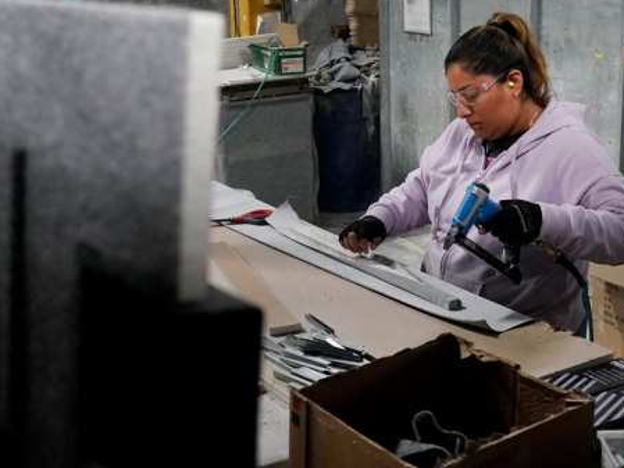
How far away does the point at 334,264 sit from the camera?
2183mm

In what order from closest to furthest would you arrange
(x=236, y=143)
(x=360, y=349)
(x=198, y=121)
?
(x=198, y=121)
(x=360, y=349)
(x=236, y=143)

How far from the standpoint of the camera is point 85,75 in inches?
15.5

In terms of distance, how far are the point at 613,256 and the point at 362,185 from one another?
287cm

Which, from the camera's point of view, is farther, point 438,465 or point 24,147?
point 438,465

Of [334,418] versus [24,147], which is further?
[334,418]

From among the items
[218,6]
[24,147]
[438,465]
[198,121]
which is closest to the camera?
[198,121]

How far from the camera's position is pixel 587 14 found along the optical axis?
366 cm

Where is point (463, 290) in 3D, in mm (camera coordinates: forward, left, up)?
(2051, -318, -117)

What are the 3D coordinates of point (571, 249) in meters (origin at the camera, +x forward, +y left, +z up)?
(2.07, -0.55, -0.03)

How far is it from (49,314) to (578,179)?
1.82 m

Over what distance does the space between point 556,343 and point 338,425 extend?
69cm

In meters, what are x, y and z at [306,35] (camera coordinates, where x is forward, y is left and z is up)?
(5.35, 0.03, 1.12)

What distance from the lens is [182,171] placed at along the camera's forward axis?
0.36 metres

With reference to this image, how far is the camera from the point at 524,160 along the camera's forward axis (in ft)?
7.11

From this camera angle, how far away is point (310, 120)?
4427 mm

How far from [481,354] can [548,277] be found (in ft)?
2.44

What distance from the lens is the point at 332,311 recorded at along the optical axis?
191cm

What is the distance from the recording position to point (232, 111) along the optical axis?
4.20 metres

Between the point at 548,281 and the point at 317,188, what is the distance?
2.75 m

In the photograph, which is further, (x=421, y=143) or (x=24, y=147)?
(x=421, y=143)

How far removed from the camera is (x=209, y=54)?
346 mm

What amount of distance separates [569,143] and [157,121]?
6.20 ft
